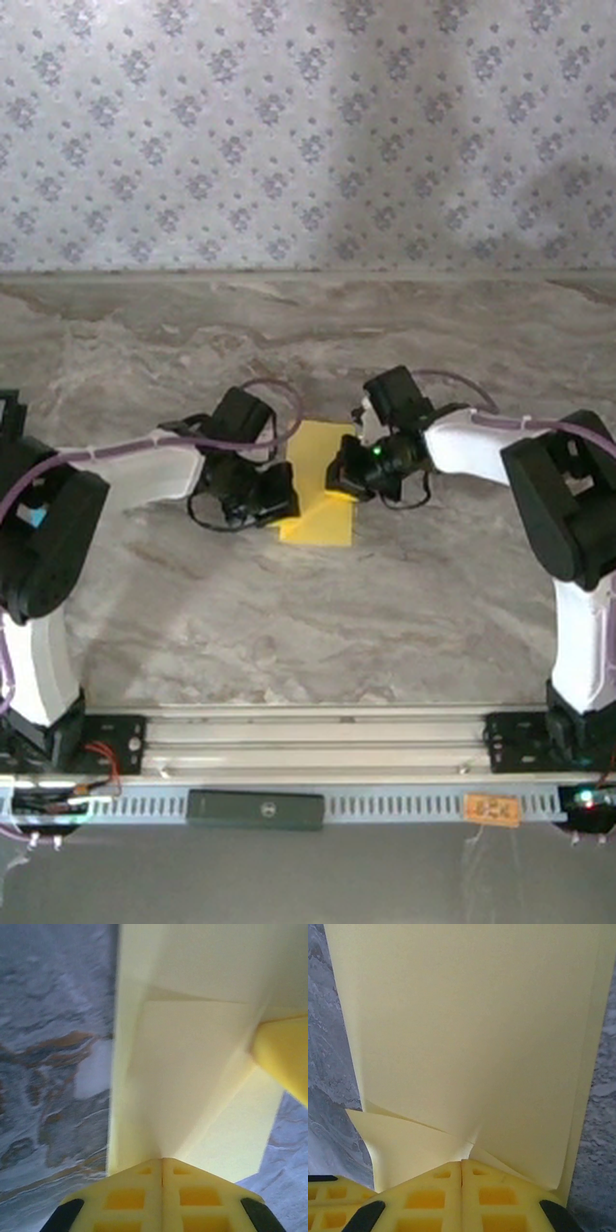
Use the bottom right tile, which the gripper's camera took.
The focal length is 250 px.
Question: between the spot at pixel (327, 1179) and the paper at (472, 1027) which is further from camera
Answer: The spot at pixel (327, 1179)

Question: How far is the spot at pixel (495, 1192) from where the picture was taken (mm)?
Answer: 71 mm

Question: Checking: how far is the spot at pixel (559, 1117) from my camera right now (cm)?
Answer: 6.4 cm

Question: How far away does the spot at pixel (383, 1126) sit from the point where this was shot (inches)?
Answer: 4.8 in

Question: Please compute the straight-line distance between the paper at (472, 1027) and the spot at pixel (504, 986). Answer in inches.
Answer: 0.6 in

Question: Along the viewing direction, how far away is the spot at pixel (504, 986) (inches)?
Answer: 2.4 in

